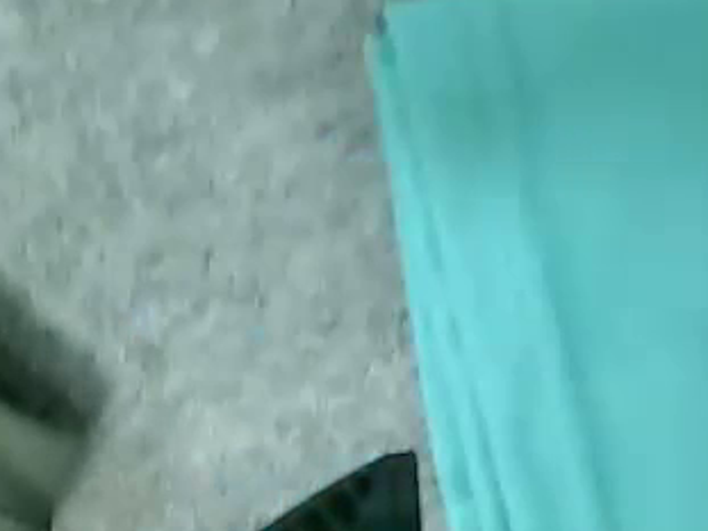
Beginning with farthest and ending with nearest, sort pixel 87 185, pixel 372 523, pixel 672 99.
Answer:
pixel 87 185
pixel 672 99
pixel 372 523

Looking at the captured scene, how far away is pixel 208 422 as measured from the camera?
198 mm

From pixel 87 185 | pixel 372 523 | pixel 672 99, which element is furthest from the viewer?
pixel 87 185

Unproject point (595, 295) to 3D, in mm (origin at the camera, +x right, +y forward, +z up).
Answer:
(43, 181, -5)

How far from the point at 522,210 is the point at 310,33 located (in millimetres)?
48

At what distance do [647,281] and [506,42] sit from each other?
0.049 meters

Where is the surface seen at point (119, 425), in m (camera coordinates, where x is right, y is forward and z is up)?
(-0.044, 0.201, -0.030)

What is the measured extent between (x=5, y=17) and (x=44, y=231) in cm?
3.7

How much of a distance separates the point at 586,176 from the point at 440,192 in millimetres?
26

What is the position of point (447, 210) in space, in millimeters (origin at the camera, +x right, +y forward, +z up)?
(17, 182, 10)

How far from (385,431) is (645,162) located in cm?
6.9

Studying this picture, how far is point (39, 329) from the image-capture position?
199mm

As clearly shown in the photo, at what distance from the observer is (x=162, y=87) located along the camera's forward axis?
0.613ft

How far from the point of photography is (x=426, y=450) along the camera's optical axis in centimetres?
19.2

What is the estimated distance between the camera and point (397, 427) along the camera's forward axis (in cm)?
19.2

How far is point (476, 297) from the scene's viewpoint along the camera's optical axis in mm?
184

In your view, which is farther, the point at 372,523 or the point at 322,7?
the point at 322,7

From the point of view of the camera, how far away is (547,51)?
17.4 cm

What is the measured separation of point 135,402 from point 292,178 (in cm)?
5.3

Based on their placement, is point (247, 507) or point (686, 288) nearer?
point (686, 288)

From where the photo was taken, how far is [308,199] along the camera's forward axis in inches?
7.33

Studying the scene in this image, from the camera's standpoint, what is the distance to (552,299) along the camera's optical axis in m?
0.182

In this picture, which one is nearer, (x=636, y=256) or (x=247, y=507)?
(x=636, y=256)
